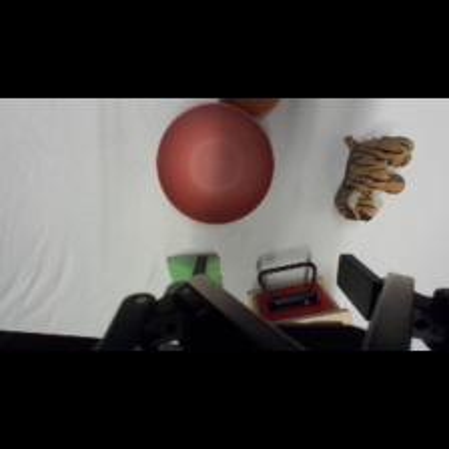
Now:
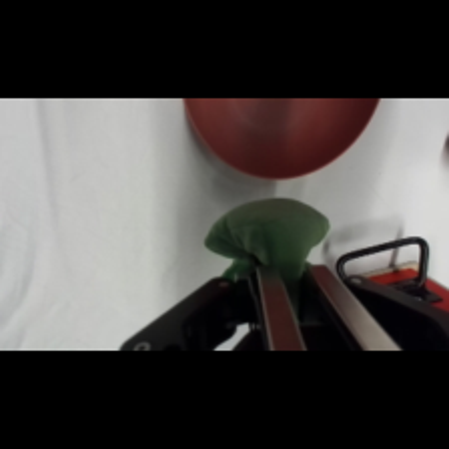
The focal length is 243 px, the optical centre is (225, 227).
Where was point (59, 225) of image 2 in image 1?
[81, 243]
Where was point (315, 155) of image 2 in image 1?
[239, 209]
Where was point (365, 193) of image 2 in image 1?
[282, 230]
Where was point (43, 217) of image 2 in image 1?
[71, 238]
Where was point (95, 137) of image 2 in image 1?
[107, 190]
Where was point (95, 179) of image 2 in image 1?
[105, 215]
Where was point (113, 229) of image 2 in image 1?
[115, 247]
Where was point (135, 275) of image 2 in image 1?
[128, 278]
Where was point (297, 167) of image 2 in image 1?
[227, 216]
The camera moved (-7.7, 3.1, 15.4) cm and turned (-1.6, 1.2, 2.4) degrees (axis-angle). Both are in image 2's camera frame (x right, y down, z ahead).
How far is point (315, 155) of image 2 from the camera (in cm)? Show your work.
In image 1: (239, 209)
Lens distortion: small
With the camera's turn undone = (239, 209) rotated by (1.6, -1.2, -2.4) degrees = (233, 202)
Disparity in x = 233 - 315 = -82 px
Pixels from centre = 233 - 225 = 8 px
Depth = (focal length · move right - pixels from centre · move ahead) / disparity = (243 · (-7.7) - 8 · 15.4) / (-82) = (-1871.1 - 123.2) / (-82) = -1994.3 / (-82) = 24.3 cm
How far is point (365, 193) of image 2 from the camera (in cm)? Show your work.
In image 1: (282, 230)
Lens distortion: small
With the camera's turn undone = (282, 230) rotated by (1.6, -1.2, -2.4) degrees = (277, 221)
Disparity in x = 277 - 365 = -88 px
Pixels from centre = 277 - 225 = 52 px
Depth = (focal length · move right - pixels from centre · move ahead) / disparity = (243 · (-7.7) - 52 · 15.4) / (-88) = (-1871.1 - 800.8) / (-88) = -2671.9 / (-88) = 30.4 cm
